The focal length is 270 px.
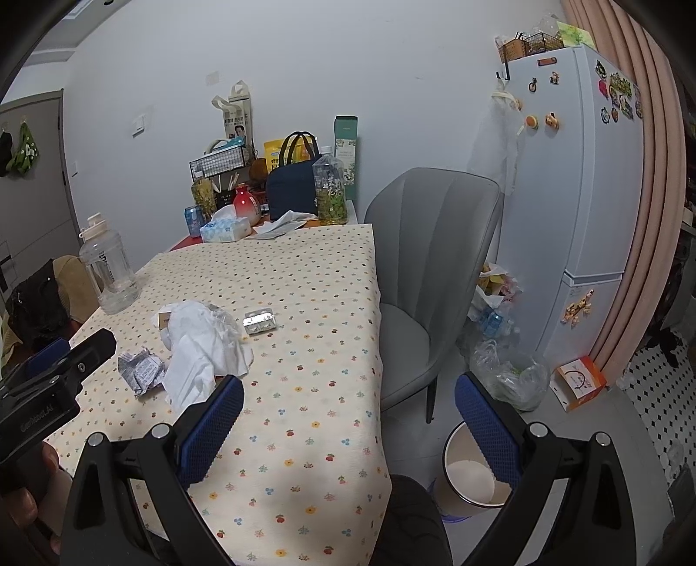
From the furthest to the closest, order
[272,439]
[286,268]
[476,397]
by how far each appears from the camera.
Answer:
[286,268] → [272,439] → [476,397]

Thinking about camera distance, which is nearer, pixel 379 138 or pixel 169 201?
pixel 379 138

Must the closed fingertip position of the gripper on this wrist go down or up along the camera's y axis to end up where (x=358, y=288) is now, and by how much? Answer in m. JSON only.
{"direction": "up", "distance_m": 0.054}

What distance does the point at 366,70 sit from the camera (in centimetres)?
80.8

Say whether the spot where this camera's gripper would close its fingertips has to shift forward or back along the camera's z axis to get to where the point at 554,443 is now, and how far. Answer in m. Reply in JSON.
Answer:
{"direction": "back", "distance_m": 0.076}

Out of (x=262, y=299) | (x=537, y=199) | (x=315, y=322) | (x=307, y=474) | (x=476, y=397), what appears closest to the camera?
(x=476, y=397)

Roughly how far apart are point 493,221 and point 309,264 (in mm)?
414

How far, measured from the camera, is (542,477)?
0.043m

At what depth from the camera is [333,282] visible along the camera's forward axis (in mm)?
469

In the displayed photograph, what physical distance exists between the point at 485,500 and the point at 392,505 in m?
0.447

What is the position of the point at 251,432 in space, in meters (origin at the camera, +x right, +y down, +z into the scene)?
(-0.096, 0.132, 0.230)

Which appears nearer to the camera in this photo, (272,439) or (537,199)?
(272,439)

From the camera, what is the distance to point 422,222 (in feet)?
2.492

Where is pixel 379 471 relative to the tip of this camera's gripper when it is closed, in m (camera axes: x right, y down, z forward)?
(0.028, 0.125, 0.082)

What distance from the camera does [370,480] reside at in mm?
196

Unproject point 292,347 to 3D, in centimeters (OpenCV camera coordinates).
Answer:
(-7.1, 6.3, 33.6)

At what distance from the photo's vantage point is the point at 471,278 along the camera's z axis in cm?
53.4

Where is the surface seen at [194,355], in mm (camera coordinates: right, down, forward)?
(-161, 60, 242)

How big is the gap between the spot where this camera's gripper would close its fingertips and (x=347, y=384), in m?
0.160

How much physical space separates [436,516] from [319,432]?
0.273 meters

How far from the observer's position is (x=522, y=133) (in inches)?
29.35

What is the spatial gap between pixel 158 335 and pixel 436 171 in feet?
2.735

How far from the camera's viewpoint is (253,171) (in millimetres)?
977

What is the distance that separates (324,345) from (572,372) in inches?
49.10

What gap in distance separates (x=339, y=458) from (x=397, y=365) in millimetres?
498

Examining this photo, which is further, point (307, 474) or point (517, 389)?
point (517, 389)

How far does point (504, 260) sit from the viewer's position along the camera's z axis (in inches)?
45.89
